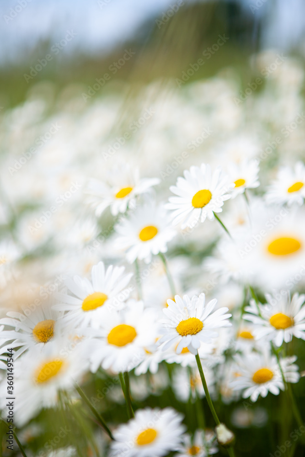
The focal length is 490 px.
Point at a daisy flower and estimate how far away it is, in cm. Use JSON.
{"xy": [92, 295], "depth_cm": 26.4}
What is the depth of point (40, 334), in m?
0.245
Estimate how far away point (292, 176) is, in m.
0.316
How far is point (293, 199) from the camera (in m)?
0.286
